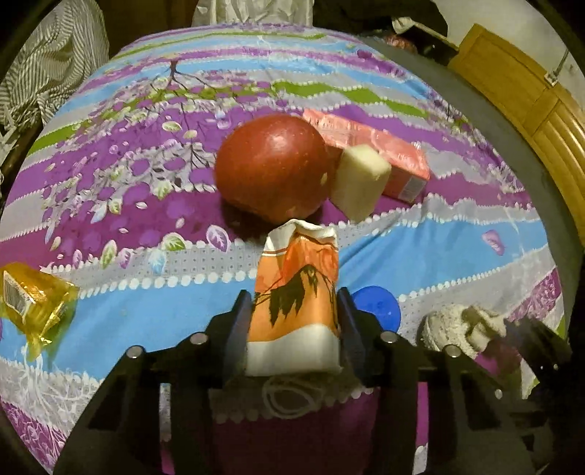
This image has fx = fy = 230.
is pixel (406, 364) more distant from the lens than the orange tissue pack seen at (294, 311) no
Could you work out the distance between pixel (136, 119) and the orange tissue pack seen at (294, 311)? 270 mm
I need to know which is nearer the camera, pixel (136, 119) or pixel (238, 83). pixel (136, 119)
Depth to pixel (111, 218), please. 130 mm
